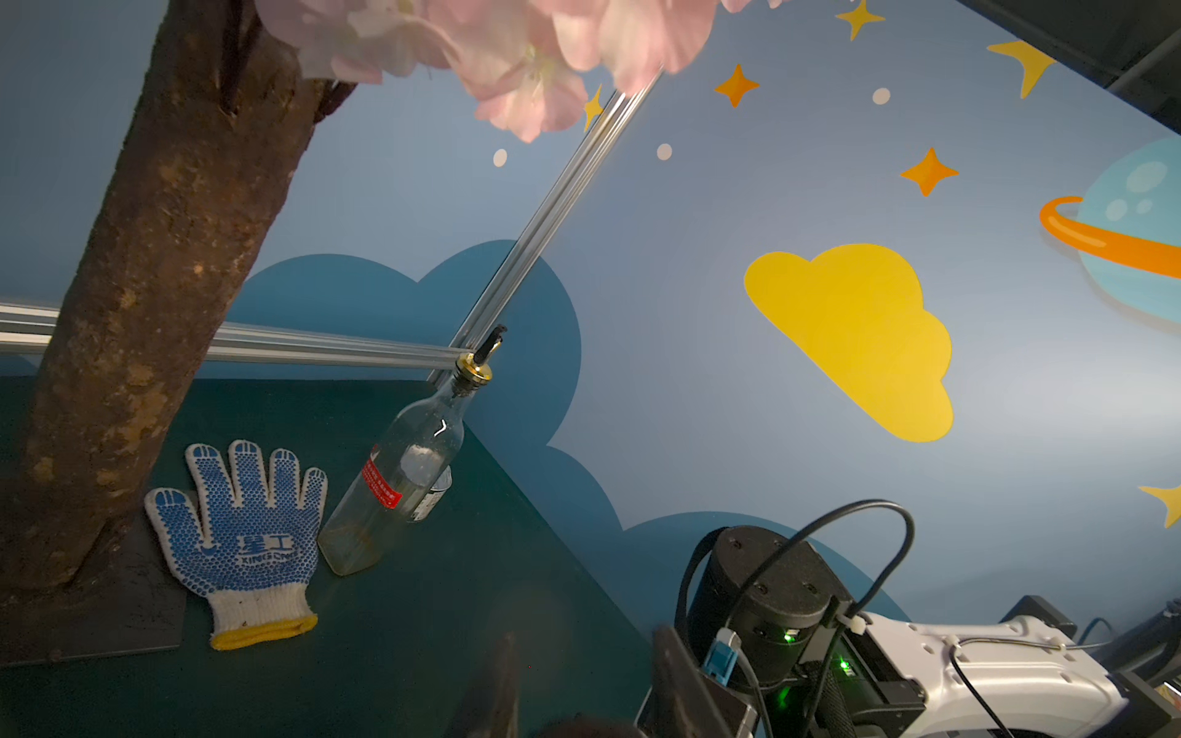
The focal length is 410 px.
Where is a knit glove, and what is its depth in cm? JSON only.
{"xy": [240, 555], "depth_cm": 37.2}
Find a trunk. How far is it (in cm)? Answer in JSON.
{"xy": [194, 198], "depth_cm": 17.7}
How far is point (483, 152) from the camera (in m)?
0.575
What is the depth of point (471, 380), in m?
0.370
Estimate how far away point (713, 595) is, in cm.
23.5
